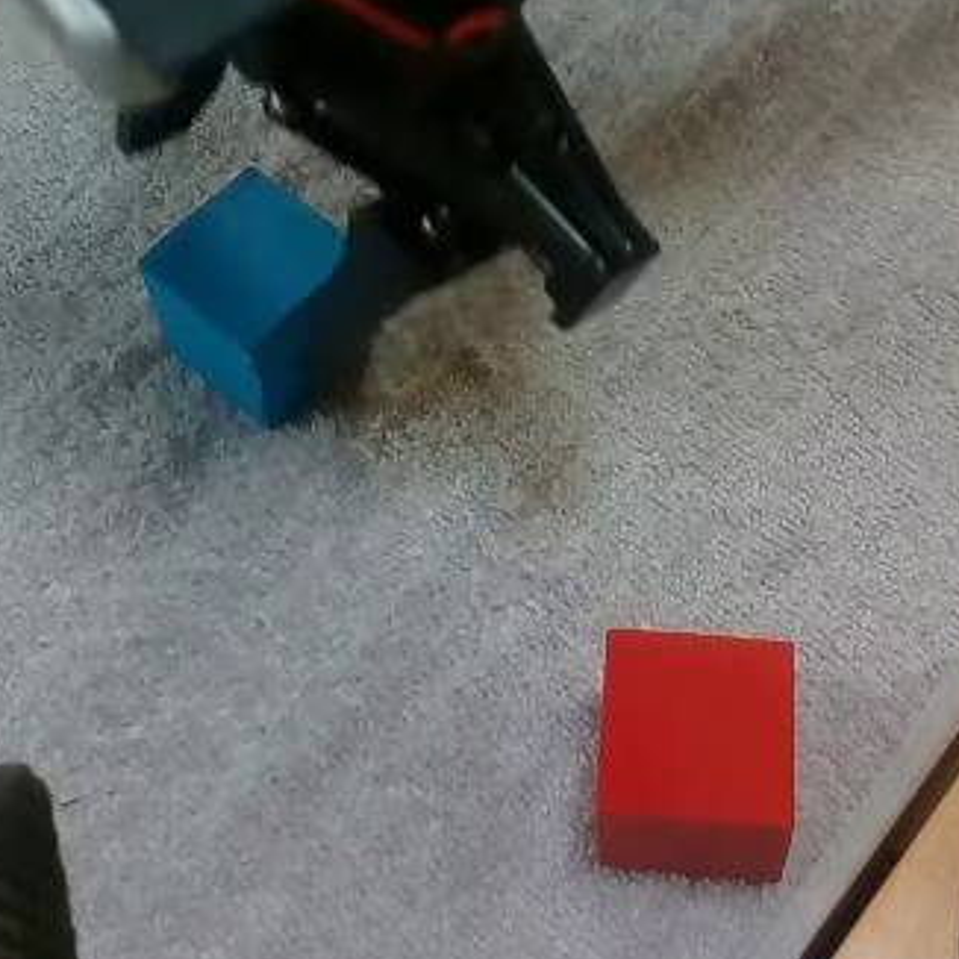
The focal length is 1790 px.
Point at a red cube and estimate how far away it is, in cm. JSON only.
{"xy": [698, 748], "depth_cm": 33.4}
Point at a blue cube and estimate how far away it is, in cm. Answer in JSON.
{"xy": [248, 292], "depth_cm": 41.8}
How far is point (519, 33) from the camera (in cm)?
33.6
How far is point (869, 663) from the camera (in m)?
0.404
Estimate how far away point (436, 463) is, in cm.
44.0
